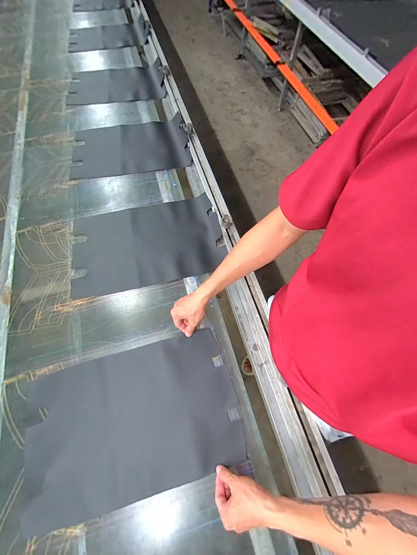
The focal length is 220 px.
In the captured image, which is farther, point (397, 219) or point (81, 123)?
point (81, 123)

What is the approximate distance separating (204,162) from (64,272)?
0.649 meters

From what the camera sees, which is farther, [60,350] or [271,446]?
[271,446]

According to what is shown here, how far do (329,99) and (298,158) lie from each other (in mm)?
568

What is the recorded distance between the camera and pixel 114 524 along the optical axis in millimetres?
449

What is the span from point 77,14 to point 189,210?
199.2 cm

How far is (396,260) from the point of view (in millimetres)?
193

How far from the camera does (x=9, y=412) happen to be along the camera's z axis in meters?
0.522

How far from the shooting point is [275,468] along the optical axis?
3.497ft

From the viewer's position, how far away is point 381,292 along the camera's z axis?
20.7cm

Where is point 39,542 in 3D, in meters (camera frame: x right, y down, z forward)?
(-0.337, 0.529, 0.439)

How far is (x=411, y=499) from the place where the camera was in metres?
0.286

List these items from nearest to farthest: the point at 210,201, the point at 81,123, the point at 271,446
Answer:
the point at 210,201, the point at 81,123, the point at 271,446

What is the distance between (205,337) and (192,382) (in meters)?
0.116

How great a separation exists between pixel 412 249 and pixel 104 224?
32.22 inches

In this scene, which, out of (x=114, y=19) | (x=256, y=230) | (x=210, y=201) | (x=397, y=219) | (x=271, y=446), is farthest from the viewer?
(x=114, y=19)

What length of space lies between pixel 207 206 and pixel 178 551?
865 millimetres

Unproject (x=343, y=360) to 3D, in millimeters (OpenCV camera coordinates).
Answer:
(172, 106, 281)

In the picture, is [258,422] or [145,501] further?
[258,422]

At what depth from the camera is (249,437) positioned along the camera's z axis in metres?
0.512

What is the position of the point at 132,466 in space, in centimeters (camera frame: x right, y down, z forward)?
(-16.7, 41.5, 48.5)

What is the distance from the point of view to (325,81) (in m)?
1.888

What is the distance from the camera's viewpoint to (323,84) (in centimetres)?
188.7
